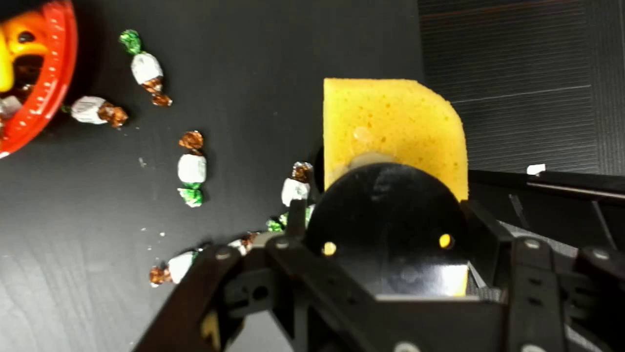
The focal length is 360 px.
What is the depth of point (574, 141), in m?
1.075
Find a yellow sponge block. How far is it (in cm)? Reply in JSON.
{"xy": [391, 122], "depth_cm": 16.7}
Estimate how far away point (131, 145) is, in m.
0.296
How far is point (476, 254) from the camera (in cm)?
14.3
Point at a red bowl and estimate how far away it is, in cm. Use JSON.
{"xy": [25, 125], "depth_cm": 24.2}
